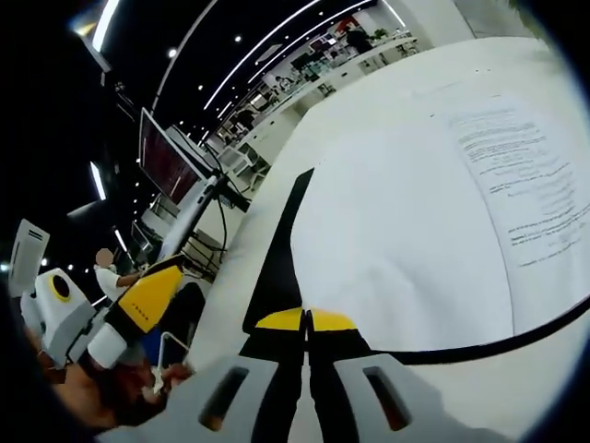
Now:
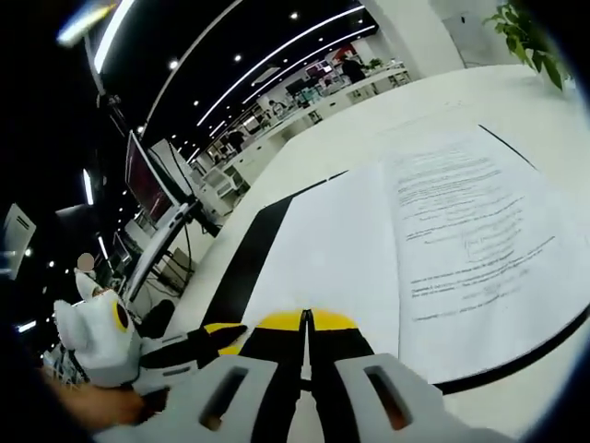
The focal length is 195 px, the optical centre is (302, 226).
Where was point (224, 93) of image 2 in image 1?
[228, 75]
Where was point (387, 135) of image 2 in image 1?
[426, 96]
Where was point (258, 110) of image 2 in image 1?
[264, 88]
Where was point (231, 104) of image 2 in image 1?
[237, 85]
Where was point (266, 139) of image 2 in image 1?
[278, 114]
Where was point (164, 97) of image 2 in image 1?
[166, 86]
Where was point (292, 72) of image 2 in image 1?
[295, 48]
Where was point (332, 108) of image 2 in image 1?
[344, 78]
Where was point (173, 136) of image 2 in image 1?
[181, 122]
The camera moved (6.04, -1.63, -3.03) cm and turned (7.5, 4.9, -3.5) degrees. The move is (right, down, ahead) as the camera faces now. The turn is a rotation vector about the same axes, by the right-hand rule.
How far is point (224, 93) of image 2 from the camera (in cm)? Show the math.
In image 1: (228, 75)
Lens distortion: too large to triangulate
Depth ≈ 421.9 cm
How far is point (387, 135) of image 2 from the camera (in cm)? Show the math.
In image 1: (426, 96)
Lens distortion: too large to triangulate
Depth ≈ 35.0 cm
